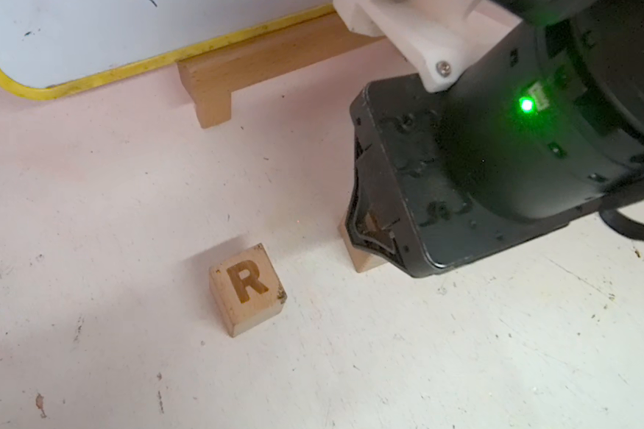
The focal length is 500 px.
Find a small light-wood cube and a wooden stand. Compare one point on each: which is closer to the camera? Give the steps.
Small light-wood cube: at (243, 280), depth ≈ 24.0 cm
Wooden stand: at (312, 41), depth ≈ 27.4 cm
Comparison: 24.0 < 27.4
Closer to the camera: small light-wood cube
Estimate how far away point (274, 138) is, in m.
0.310
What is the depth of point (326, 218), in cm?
29.1
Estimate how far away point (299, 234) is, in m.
0.286
